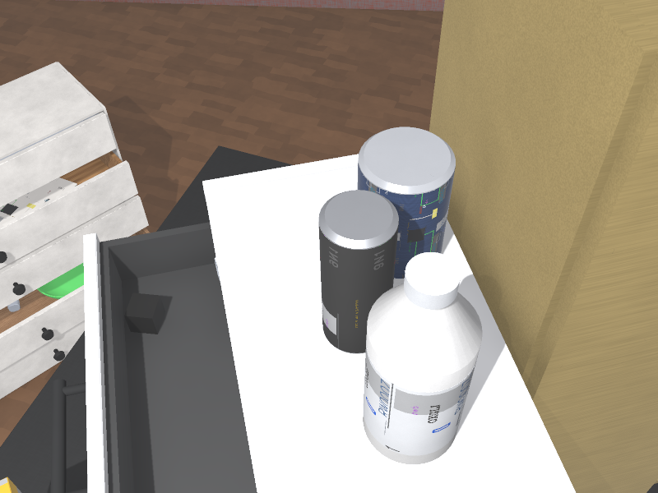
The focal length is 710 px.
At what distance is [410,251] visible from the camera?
1.863 feet

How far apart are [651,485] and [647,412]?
252 mm

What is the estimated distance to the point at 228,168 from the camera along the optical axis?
133.7cm

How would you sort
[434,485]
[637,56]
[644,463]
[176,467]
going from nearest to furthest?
[637,56], [434,485], [176,467], [644,463]

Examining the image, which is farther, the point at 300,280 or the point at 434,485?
the point at 300,280

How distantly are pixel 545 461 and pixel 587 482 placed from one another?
0.363 meters

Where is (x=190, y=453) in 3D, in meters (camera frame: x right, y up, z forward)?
(-0.115, -0.172, 0.591)

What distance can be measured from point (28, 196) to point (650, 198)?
157.1 centimetres

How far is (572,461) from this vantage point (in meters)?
0.739

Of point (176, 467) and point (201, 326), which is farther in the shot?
point (201, 326)

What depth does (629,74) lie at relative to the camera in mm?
366

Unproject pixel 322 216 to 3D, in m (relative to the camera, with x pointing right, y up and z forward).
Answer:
(-0.004, 0.020, 0.468)

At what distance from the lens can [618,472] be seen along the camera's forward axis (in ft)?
2.647

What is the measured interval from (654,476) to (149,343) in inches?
24.37

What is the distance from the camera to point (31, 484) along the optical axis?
0.947 meters

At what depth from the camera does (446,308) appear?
394 millimetres

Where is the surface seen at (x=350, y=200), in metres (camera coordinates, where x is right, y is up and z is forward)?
(0.015, 0.031, 0.476)

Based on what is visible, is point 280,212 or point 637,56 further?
point 280,212

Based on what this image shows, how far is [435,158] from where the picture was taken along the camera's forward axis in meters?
0.536

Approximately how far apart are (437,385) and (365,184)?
0.595ft

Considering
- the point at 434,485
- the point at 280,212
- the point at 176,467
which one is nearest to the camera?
the point at 434,485

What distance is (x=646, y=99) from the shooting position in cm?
36.8

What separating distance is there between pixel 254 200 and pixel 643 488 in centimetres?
61.5
